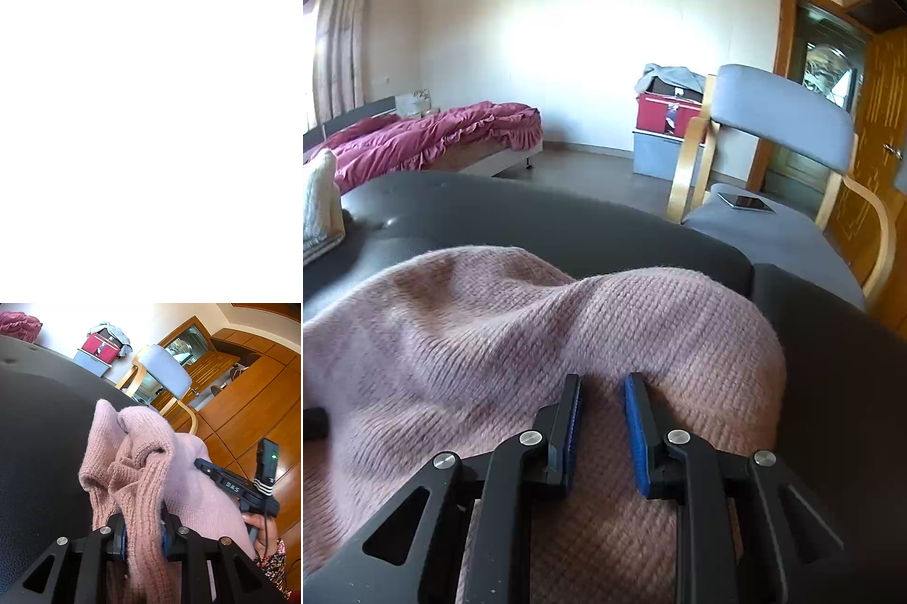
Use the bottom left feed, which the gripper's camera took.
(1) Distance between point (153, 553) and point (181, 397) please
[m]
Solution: Just about 1.169 metres.
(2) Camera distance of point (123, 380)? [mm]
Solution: About 878 millimetres.
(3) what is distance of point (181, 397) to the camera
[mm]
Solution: It's about 1084 millimetres away.
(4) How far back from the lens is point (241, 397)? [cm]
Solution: That's 121.6 centimetres.
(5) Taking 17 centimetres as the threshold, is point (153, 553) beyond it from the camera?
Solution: No
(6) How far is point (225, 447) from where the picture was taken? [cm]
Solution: Somewhere near 121.9 centimetres.
